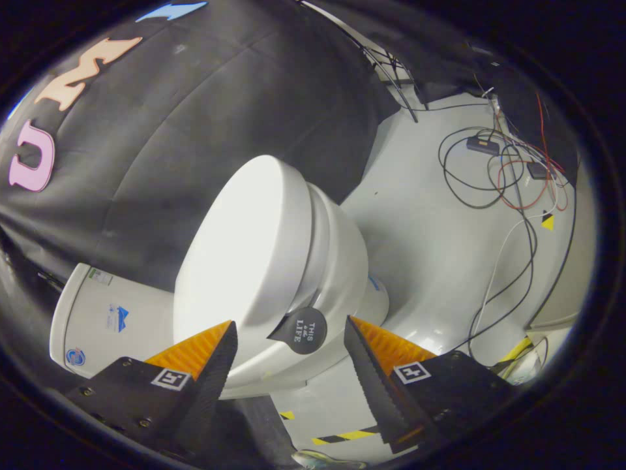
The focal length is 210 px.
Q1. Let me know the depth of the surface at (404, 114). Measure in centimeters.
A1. Maybe 78.1cm.

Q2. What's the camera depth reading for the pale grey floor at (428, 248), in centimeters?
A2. 46.9cm, roughly.

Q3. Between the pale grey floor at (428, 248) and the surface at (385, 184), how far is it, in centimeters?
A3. Estimated: 31.7cm.

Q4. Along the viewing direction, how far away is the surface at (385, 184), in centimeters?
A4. Estimated at 68.4cm.

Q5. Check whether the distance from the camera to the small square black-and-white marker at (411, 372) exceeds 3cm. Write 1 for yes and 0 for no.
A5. 1

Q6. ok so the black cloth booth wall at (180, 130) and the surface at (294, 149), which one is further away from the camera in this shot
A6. The more distant is the surface at (294, 149).

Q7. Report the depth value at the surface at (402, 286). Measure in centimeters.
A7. 46.6cm or so.

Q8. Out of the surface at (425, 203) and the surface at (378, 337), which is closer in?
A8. The surface at (378, 337) is closest.

